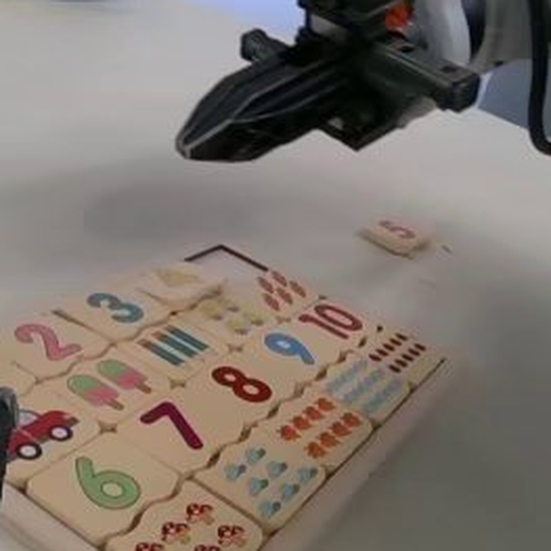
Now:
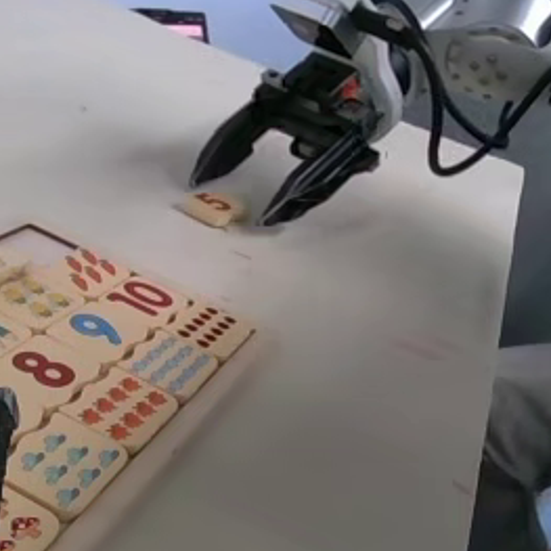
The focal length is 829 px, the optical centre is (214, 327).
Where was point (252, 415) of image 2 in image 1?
[446, 444]
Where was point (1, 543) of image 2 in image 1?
[208, 548]
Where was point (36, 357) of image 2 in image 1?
[234, 372]
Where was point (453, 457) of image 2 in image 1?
out of view
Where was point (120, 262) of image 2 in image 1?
[309, 285]
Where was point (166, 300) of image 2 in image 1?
[356, 324]
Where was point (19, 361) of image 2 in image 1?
[219, 375]
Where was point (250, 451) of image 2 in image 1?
[445, 480]
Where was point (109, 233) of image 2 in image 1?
[297, 257]
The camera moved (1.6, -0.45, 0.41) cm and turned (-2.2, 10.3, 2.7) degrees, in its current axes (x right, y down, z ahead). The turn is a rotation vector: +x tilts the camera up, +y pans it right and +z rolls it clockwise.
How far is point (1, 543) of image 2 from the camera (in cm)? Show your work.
In image 1: (208, 548)
Lens distortion: small
Without the rotation = (208, 548) rotated by (2.2, -10.3, -2.7) degrees = (68, 521)
Parallax in x = 68 − 1 = 67 px
Pixels from centre = 68 − 214 = -146 px
Depth = (focal length × move right − pixels from centre × move ahead) ÷ parallax = (829 × 1.6 − (-146) × 0.41) ÷ 67 = (1326.4 − (-59.86)) ÷ 67 = 1386.26 ÷ 67 = 20.7 cm
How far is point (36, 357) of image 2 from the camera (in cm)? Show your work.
In image 1: (234, 372)
Lens distortion: small
Without the rotation = (234, 372) rotated by (2.2, -10.3, -2.7) degrees = (85, 343)
Parallax in x = 85 − 36 = 49 px
Pixels from centre = 85 − 214 = -129 px
Depth = (focal length × move right − pixels from centre × move ahead) ÷ parallax = (829 × 1.6 − (-129) × 0.41) ÷ 49 = (1326.4 − (-52.89)) ÷ 49 = 1379.29 ÷ 49 = 28.1 cm
